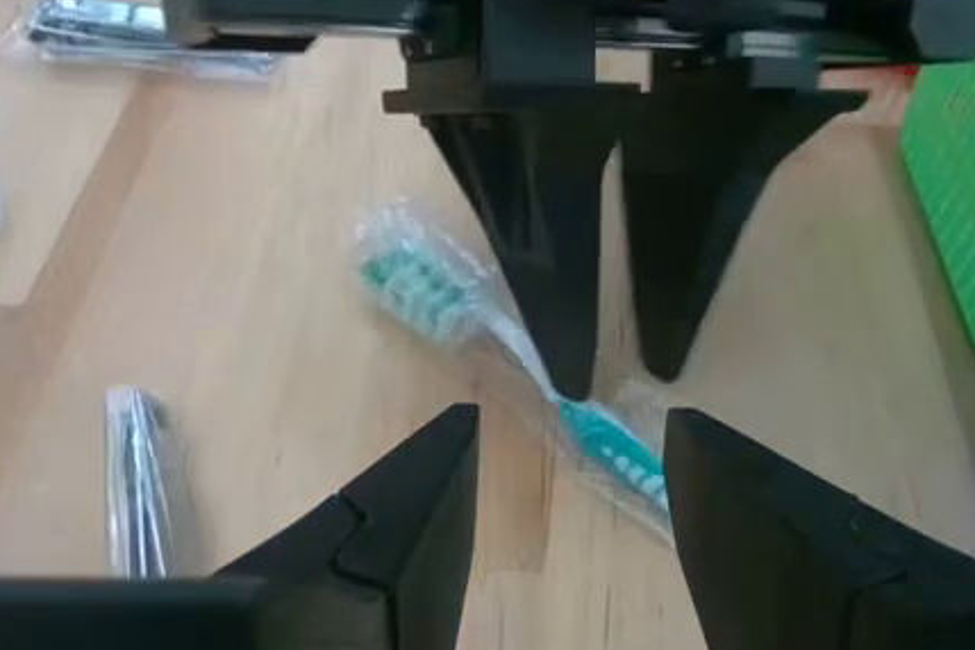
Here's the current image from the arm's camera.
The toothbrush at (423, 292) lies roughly 95 millimeters from the fingertips.
